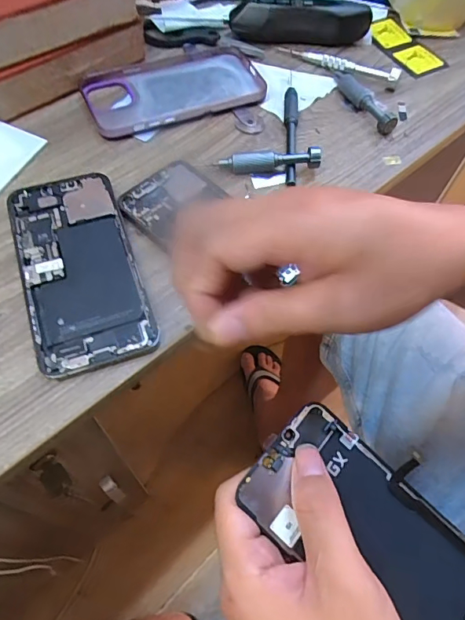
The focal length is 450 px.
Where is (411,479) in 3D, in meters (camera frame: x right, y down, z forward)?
(0.177, 0.167, 0.442)

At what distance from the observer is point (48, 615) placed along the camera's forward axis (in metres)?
0.835

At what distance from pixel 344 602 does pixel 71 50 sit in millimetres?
449

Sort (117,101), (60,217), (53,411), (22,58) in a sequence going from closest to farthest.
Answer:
(53,411) → (60,217) → (22,58) → (117,101)

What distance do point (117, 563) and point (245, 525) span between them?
0.796 metres

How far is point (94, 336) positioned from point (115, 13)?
0.298 meters

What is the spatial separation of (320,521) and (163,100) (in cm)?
37.3

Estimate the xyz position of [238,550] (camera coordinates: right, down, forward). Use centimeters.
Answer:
(0.3, 11.9, 22.1)

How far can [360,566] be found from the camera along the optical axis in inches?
8.15

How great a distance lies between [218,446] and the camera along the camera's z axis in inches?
37.58

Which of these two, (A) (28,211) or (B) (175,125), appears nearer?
(A) (28,211)

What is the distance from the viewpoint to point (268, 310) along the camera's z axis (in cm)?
22.0

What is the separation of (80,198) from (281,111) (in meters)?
0.207

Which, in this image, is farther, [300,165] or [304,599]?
[300,165]

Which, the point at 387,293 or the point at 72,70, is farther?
the point at 72,70

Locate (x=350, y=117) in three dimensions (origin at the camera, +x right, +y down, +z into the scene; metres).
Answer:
(0.109, -0.178, 0.414)

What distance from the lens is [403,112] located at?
1.417 feet

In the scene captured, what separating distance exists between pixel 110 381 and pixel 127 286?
67 mm

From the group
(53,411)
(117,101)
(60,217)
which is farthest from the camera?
(117,101)

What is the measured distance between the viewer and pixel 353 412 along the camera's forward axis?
0.532 meters

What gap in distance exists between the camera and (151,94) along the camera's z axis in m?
0.420

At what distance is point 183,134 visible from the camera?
0.400 m

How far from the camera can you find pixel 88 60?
40.9 centimetres
